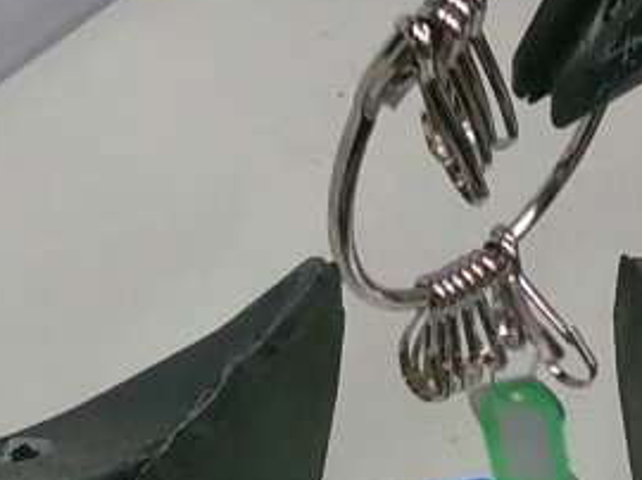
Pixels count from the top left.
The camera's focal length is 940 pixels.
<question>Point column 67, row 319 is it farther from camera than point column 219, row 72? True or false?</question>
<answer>false</answer>
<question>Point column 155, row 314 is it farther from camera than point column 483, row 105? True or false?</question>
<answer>true</answer>
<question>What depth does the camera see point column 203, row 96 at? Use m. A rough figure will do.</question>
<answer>0.75m</answer>
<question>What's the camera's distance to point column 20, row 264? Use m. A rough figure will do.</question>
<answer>0.66m</answer>
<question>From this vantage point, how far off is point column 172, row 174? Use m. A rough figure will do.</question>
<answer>0.70m</answer>
